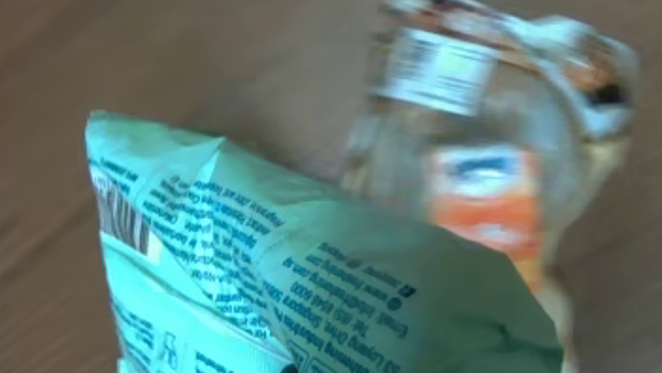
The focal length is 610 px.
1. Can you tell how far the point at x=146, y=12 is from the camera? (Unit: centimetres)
38.4 centimetres.
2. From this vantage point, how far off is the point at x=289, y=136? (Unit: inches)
14.3 inches.
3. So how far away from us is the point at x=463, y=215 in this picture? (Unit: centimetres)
29.2 centimetres.
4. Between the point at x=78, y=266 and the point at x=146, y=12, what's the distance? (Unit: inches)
6.5 inches.
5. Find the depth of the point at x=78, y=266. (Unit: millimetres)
399 millimetres.
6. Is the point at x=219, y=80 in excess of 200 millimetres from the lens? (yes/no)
Yes.
